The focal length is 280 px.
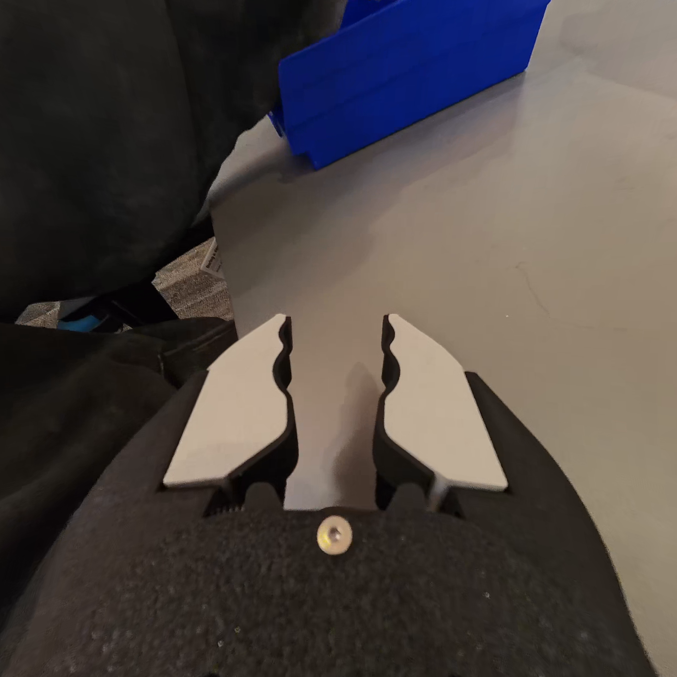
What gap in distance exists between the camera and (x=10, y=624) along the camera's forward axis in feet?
0.498

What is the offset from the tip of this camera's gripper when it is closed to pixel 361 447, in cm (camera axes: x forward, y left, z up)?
(2.4, -1.4, -7.4)

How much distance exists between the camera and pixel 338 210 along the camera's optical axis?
0.285m

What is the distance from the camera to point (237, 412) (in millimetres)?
77

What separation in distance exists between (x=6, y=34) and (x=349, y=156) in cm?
26.5

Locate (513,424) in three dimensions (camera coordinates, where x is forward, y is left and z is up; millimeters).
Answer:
(75, -46, -22)

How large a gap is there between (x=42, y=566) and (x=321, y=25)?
1.476 feet

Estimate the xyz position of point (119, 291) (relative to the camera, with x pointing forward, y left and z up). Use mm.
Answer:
(382, 294, 63)

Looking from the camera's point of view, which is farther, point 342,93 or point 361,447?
point 342,93

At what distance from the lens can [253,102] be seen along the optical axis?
26.8 centimetres

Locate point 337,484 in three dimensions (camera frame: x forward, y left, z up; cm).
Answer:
(16.1, 0.0, -8.3)

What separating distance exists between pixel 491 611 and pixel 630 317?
0.654 ft

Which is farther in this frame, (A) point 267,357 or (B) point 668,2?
(B) point 668,2

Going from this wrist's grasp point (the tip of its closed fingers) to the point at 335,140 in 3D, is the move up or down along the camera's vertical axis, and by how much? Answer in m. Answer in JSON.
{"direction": "up", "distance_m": 0.206}

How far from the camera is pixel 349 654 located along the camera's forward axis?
0.038 m

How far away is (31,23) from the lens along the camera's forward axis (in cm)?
16.2

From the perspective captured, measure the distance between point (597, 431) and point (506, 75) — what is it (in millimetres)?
388

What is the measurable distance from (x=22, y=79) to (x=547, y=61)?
1.562 feet

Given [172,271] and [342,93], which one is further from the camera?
[172,271]

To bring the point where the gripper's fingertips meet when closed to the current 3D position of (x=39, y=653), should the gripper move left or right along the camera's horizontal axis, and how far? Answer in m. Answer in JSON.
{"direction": "left", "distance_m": 0.042}

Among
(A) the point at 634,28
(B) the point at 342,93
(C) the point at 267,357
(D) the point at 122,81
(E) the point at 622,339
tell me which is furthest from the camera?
(A) the point at 634,28

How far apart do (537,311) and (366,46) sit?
0.885 feet

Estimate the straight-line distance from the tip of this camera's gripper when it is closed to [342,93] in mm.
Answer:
262

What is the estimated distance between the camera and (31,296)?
238 millimetres

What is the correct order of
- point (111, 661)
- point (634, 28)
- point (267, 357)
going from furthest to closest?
1. point (634, 28)
2. point (267, 357)
3. point (111, 661)

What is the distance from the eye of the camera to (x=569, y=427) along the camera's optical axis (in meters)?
0.146

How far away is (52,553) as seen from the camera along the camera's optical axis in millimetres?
172
